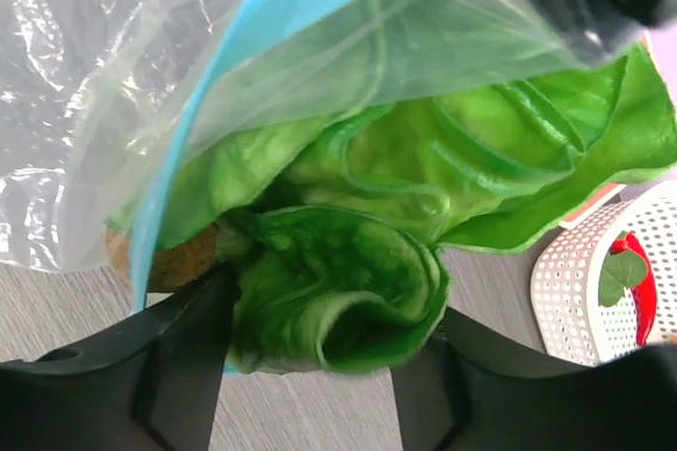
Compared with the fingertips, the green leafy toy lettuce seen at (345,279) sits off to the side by 10 millimeters right.
